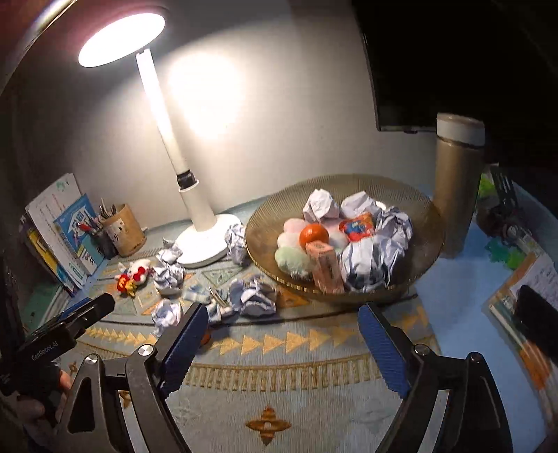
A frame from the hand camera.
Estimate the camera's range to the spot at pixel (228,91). The spot at pixel (228,91) sits about 0.326 m away.
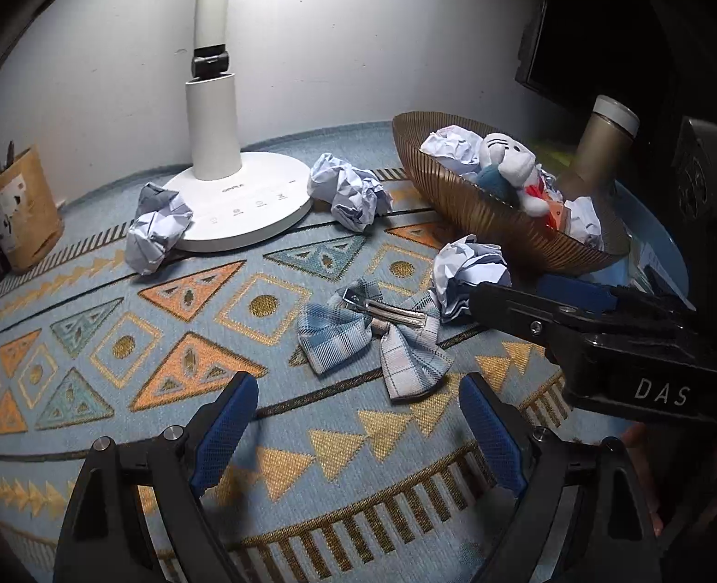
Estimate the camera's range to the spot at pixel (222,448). The spot at pixel (222,448) sits about 0.073 m away.
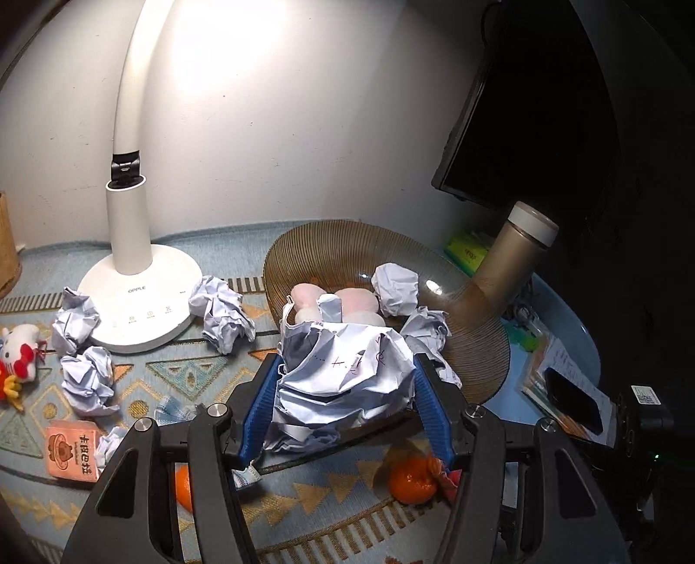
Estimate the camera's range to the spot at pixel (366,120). The spot at pixel (366,120) sits about 0.314 m away.
